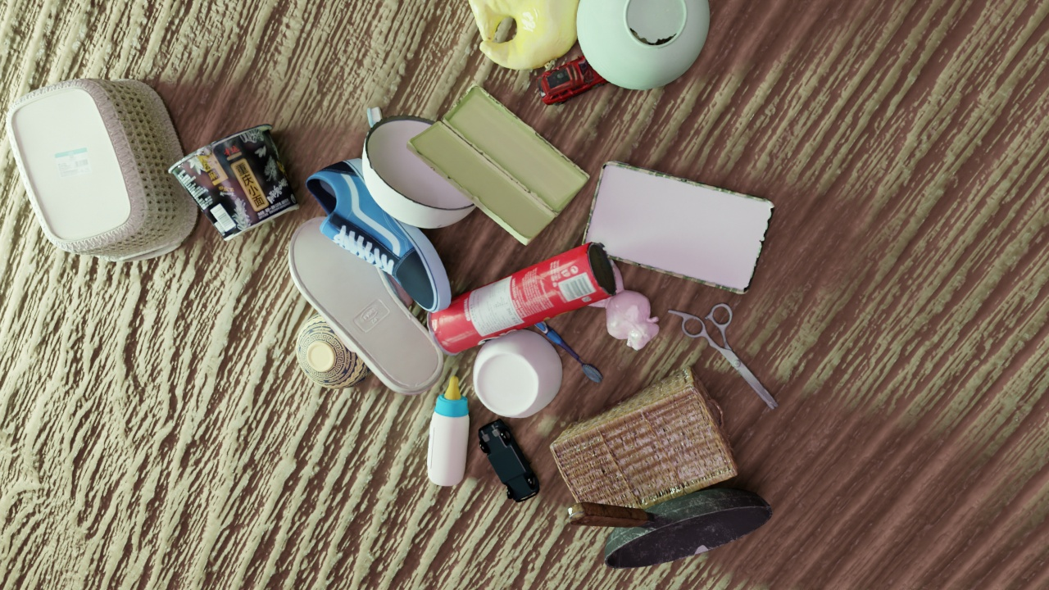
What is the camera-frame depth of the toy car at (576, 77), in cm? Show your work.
Opposite edges: (541, 100), (598, 74)
True size across the line of sight ≈ 7.4 cm
Size in pixels = sqrt((598 - 541)^2 + (100 - 74)^2) = 63 px
Focal length ≈ 750 px
Depth = focal length * true size / size in pixels = 750 * 7.4 / 63 = 88.1 cm
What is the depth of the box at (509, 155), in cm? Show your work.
Opposite edges: (443, 116), (559, 213)
True size across the line of sight ≈ 18.1 cm
Size in pixels = sqrt((559 - 443)^2 + (213 - 116)^2) = 151 px
Depth = focal length * true size / size in pixels = 750 * 18.1 / 151 = 89.9 cm
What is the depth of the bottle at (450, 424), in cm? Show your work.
Opposite edges: (454, 375), (443, 486)
True size across the line of sight ≈ 14.7 cm
Size in pixels = sqrt((454 - 443)^2 + (486 - 375)^2) = 112 px
Depth = focal length * true size / size in pixels = 750 * 14.7 / 112 = 98.4 cm
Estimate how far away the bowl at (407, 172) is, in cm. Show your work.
Opposite edges: (374, 107), (434, 229)
True size across the line of sight ≈ 16.3 cm
Size in pixels = sqrt((434 - 374)^2 + (229 - 107)^2) = 136 px
Depth = focal length * true size / size in pixels = 750 * 16.3 / 136 = 89.9 cm
